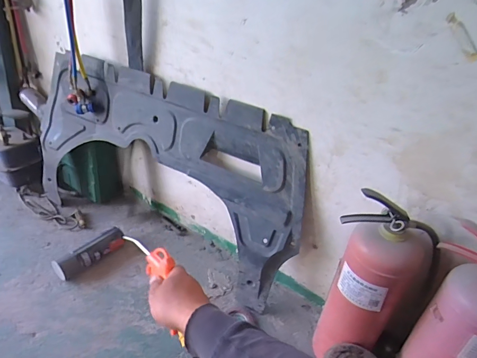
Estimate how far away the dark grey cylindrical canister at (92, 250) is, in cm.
99.6
